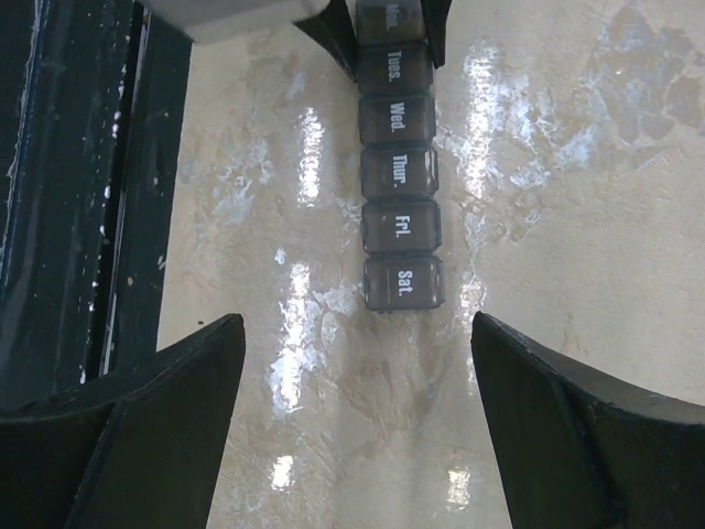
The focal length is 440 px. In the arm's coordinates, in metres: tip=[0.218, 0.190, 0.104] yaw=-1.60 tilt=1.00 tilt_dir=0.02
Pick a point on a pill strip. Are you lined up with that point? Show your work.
Pill strip: at (402, 237)
Going straight down, the gripper lands at: (372, 324)
Offset right in the picture ≈ 0.017 m
Offset up in the picture ≈ 0.045 m
Picture right, in the arm's axes = (cos(yaw), sin(yaw)) = (cos(-1.60), sin(-1.60)) = (-0.029, -1.000)
Picture up, in the arm's axes = (-sin(yaw), cos(yaw)) = (1.000, -0.029)
Move = offset right × picture right + offset up × picture up = 0.017 × (-0.029, -1.000) + 0.045 × (1.000, -0.029) = (0.045, -0.018) m
Target = tip + move = (0.218, 0.190) + (0.045, -0.018) = (0.263, 0.172) m
Distance to move = √(0.045² + (-0.018)²) = 0.048 m
Lined up (within 0.02 m)? 0.048 ≥ 0.02, so no
